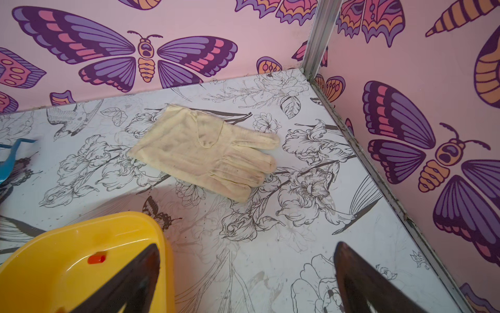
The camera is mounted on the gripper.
To be in line with the cream glove at (205, 151), the fingertips should slide 2.9 in left.
You point straight at the single sleeve at (96, 258) after moving 7.5 in left and 4.9 in down.
Measured along the approach axis, the fingertips are short of the single sleeve at (96, 258) by 3.2 in.
